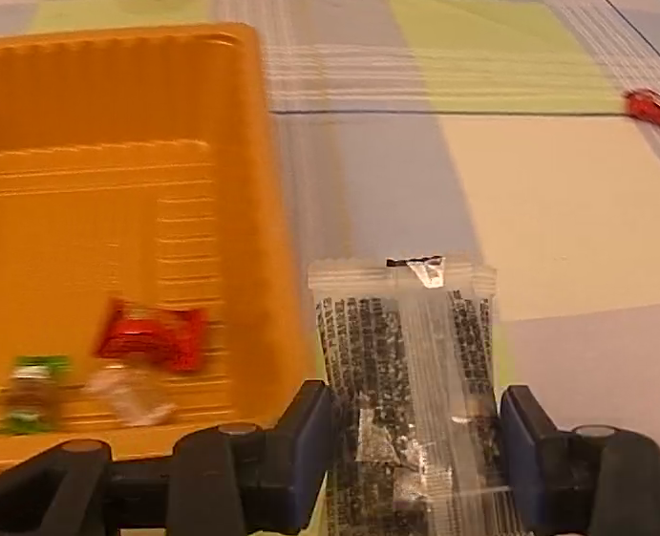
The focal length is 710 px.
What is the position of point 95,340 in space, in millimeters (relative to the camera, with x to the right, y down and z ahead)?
(-110, 34, 320)

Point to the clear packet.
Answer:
(406, 401)

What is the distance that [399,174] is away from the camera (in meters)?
0.416

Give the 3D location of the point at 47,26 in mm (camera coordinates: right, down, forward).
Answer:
(-231, -188, 518)

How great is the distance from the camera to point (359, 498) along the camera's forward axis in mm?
141

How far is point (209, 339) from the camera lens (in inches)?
12.68

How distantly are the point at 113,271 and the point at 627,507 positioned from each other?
31.1cm

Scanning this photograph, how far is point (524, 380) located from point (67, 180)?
0.898 ft

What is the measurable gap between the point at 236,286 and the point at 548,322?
0.502 feet

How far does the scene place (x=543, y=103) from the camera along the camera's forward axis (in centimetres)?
47.8

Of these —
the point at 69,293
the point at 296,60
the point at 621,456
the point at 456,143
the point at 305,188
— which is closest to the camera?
the point at 621,456

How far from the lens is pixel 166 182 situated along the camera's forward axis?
399 millimetres

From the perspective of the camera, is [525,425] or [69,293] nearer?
[525,425]

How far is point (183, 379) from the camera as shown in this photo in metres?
0.306

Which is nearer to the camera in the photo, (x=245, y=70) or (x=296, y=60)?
(x=245, y=70)

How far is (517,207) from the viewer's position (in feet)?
1.318

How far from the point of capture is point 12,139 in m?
0.403

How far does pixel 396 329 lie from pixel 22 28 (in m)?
0.484
